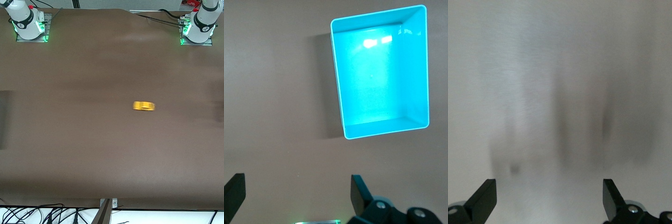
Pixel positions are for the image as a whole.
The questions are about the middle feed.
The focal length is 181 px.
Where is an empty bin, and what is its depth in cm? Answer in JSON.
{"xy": [415, 64], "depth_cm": 51.5}
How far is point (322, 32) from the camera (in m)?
0.547
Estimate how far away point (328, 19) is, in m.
0.540
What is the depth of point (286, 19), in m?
0.539
